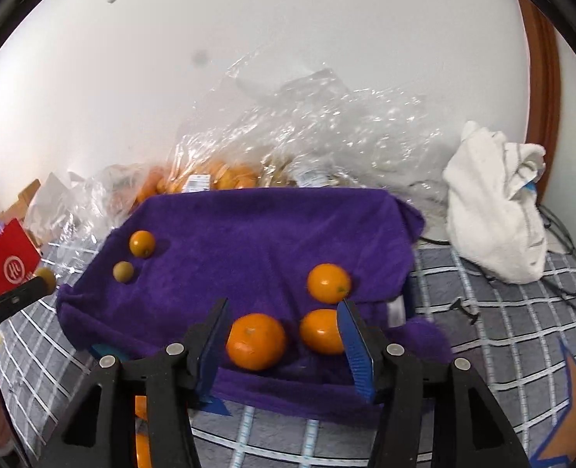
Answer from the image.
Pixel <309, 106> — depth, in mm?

I'd say 320 mm.

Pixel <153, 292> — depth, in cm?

Looks like 21.2 cm.

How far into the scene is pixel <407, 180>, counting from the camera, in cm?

That's 29.7 cm.

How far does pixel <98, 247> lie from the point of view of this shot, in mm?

Around 288 mm.

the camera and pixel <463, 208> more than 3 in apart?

yes

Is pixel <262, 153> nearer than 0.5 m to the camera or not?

yes

